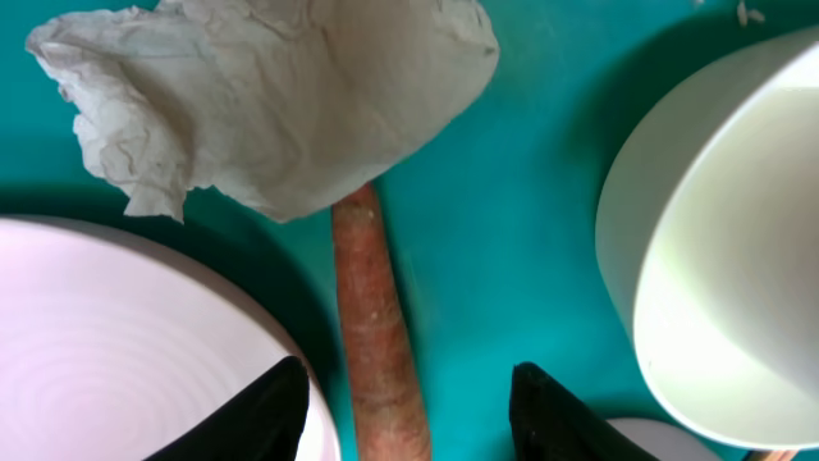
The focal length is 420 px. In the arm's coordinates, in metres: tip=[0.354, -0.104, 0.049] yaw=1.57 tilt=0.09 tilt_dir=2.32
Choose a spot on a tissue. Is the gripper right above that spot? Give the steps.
Tissue: at (262, 97)
Going straight down, the gripper lands at: (399, 286)
Offset right in the picture ≈ -0.032 m
Offset up in the picture ≈ 0.059 m
Picture right, in the arm's axes = (cos(yaw), sin(yaw)) = (cos(1.57), sin(1.57)) = (0.001, 1.000)
Picture up, in the arm's axes = (-sin(yaw), cos(yaw)) = (-1.000, 0.001)
Move = offset right * picture right + offset up * picture up = -0.032 * (0.001, 1.000) + 0.059 * (-1.000, 0.001) = (-0.059, -0.032) m
Goal = tip + move = (0.354, -0.104) + (-0.059, -0.032) = (0.295, -0.136) m
Distance to move = sqrt((-0.059)^2 + (-0.032)^2) = 0.067 m
Lined up (within 0.02 m)? 0.067 >= 0.02, so no
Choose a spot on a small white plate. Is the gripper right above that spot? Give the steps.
Small white plate: at (137, 339)
Going straight down, the gripper lands at: (399, 286)
Offset right in the picture ≈ -0.093 m
Offset up in the picture ≈ -0.024 m
Picture right, in the arm's axes = (cos(yaw), sin(yaw)) = (cos(1.57), sin(1.57)) = (0.001, 1.000)
Picture up, in the arm's axes = (-sin(yaw), cos(yaw)) = (-1.000, 0.001)
Move = offset right * picture right + offset up * picture up = -0.093 * (0.001, 1.000) + (-0.024) * (-1.000, 0.001) = (0.024, -0.093) m
Goal = tip + move = (0.354, -0.104) + (0.024, -0.093) = (0.378, -0.197) m
Distance to move = sqrt(0.024^2 + (-0.093)^2) = 0.096 m
Lined up (within 0.02 m)? 0.096 >= 0.02, so no
